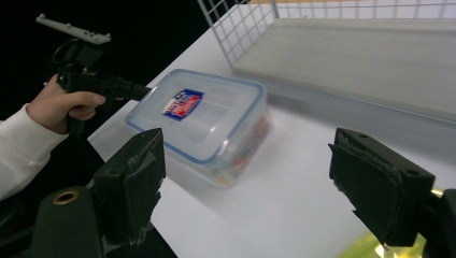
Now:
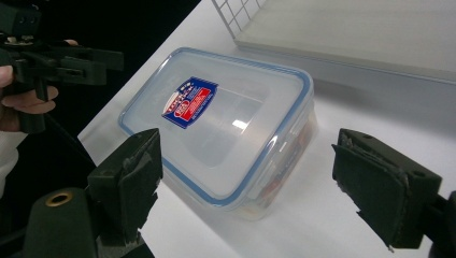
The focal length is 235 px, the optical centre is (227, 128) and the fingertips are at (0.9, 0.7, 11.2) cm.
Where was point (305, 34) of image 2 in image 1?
[284, 66]
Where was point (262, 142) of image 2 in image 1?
[231, 128]
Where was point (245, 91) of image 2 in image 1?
[222, 97]
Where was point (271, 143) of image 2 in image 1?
[237, 128]
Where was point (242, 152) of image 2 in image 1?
[217, 134]
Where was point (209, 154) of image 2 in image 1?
[195, 137]
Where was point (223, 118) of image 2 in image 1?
[206, 114]
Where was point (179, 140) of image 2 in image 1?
[175, 129]
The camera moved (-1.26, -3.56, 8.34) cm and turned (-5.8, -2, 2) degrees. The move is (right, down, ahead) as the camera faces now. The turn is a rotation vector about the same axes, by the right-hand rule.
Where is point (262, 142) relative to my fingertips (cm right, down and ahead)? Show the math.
Match in image 1: (231, 128)
Lens distortion: small
Without the rotation = (231, 128) rotated by (5.8, 2, -2) degrees = (239, 104)
Parallax in y = 104 - 142 = -38 px
Pixels from centre = 104 - 128 = -24 px
Depth = (focal length · move down - pixels from centre · move ahead) / parallax = (235 · (-3.56) - (-24) · 8.34) / (-38) = (-836.6 - (-200.16)) / (-38) = -636.44 / (-38) = 16.7 cm
Right of the camera = (x - centre x) · depth / focal length = (262 - 227) · 16.7 / 235 = 2.5 cm
Down from the camera = (y - centre y) · depth / focal length = (142 - 128) · 16.7 / 235 = 1.0 cm
Offset = (right, down, depth) - fingertips = (2.5, 1.0, 16.7) - (0.9, 0.7, 11.2) = (1.6, 0.3, 5.5) cm
Is that point where the fingertips would close? no
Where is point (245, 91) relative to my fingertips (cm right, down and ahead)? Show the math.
Match in image 1: (222, 97)
Lens distortion: small
Without the rotation = (222, 97) rotated by (5.8, 2, -2) degrees = (229, 72)
Parallax in y = 72 - 91 = -19 px
Pixels from centre = 72 - 128 = -56 px
Depth = (focal length · move down - pixels from centre · move ahead) / parallax = (235 · (-3.56) - (-56) · 8.34) / (-19) = (-836.6 - (-467.04)) / (-19) = -369.56 / (-19) = 19.5 cm
Right of the camera = (x - centre x) · depth / focal length = (245 - 227) · 19.5 / 235 = 1.5 cm
Down from the camera = (y - centre y) · depth / focal length = (91 - 128) · 19.5 / 235 = -3.1 cm
Offset = (right, down, depth) - fingertips = (1.5, -3.1, 19.5) - (0.9, 0.7, 11.2) = (0.6, -3.8, 8.3) cm
Is that point where the fingertips would close? no
